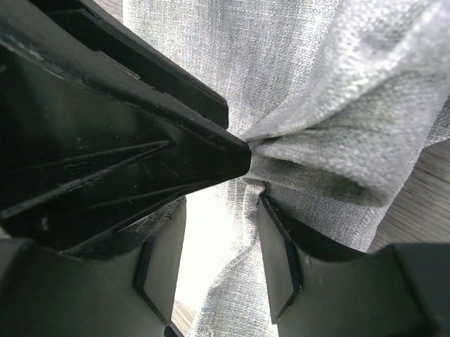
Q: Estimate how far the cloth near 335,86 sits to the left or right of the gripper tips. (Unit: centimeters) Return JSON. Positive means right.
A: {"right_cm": 3.5}
